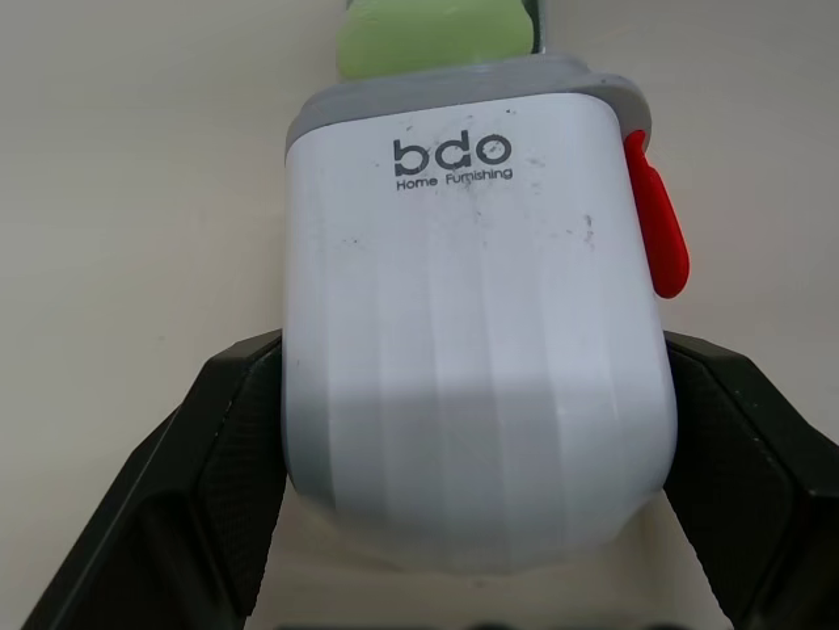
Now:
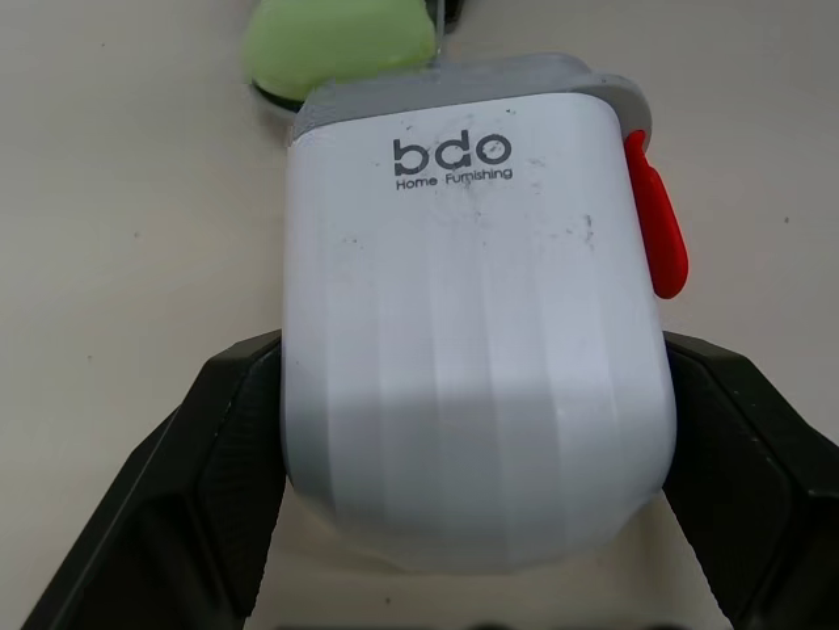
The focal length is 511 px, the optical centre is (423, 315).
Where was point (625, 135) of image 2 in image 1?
on the gripper
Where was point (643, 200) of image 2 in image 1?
on the gripper
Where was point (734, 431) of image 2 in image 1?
on the gripper
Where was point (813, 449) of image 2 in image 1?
on the gripper
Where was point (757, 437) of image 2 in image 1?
on the gripper
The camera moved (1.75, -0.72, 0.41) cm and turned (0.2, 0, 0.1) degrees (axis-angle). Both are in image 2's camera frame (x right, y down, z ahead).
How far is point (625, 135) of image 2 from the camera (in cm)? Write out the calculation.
Same point in image 1: it moves with the camera, so can't triangulate
Depth by eye ~ 9.9 cm
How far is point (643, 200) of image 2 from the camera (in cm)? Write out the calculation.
Same point in image 1: it moves with the camera, so can't triangulate
Depth by eye ~ 9.8 cm
